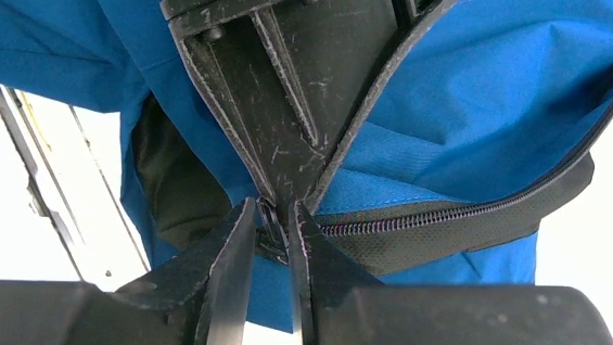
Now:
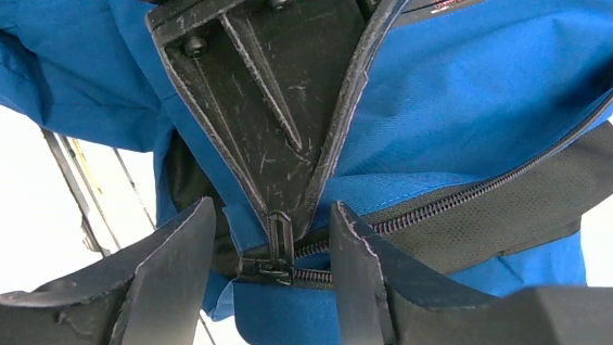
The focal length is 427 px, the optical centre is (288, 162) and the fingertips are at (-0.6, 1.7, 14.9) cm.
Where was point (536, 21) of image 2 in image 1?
[543, 26]
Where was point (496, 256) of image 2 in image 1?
[461, 252]
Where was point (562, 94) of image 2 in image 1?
[554, 101]
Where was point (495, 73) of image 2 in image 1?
[495, 77]
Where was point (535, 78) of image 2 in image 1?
[531, 86]
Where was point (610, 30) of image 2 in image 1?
[609, 42]
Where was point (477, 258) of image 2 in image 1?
[444, 254]
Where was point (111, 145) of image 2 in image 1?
[66, 103]
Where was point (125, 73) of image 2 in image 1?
[86, 20]
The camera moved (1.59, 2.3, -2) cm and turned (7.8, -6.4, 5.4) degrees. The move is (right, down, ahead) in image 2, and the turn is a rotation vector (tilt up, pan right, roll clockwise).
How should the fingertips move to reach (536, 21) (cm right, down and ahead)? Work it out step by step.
Same point in image 1: (543, 26)
Lens distortion: small
With the camera's turn undone = (543, 26) rotated by (-7.8, 6.4, -5.4) degrees = (589, 54)
Disparity in x = 589 − 536 = 53 px
Pixels from centre = 589 − 288 = 301 px
Depth = (focal length × move right − pixels from centre × move ahead) / disparity = (427 × 1.59 − 301 × (-2)) / 53 = (678.93 − (-602)) / 53 = 1280.93 / 53 = 24.2 cm
Right of the camera ≈ 14.2 cm
Down from the camera ≈ -8.1 cm
From the fingertips = (right, down, depth) − fingertips = (14.2, -8.1, 24.2) − (-0.6, 1.7, 14.9) = (14.8, -9.8, 9.3) cm
Would closing now pinch that exact spot? no
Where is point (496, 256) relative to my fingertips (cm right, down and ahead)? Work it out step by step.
Same point in image 1: (461, 252)
Lens distortion: small
With the camera's turn undone = (461, 252) rotated by (-7.8, 6.4, -5.4) degrees = (539, 301)
Disparity in y = 301 − 256 = 45 px
Pixels from centre = 301 − 162 = 139 px
Depth = (focal length × move down − pixels from centre × move ahead) / disparity = (427 × 2.3 − 139 × (-2)) / 45 = (982.1 − (-278)) / 45 = 1260.1 / 45 = 28.0 cm
Right of the camera ≈ 13.8 cm
Down from the camera ≈ 6.2 cm
From the fingertips = (right, down, depth) − fingertips = (13.8, 6.2, 28.0) − (-0.6, 1.7, 14.9) = (14.4, 4.5, 13.1) cm
Would closing now pinch that exact spot? no
